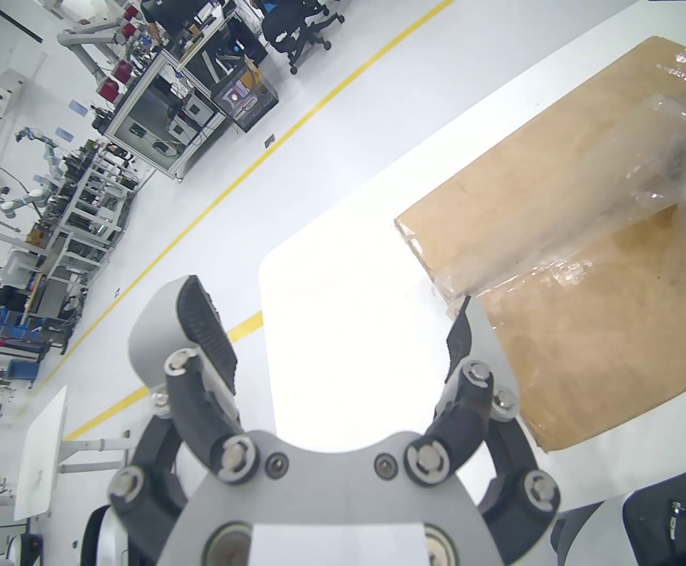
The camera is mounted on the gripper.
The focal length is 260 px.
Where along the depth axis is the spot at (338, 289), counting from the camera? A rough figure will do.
Somewhere near 0.51 m.
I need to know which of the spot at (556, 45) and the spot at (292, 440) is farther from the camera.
That's the spot at (556, 45).
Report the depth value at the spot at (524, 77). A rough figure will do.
0.43 m, roughly.
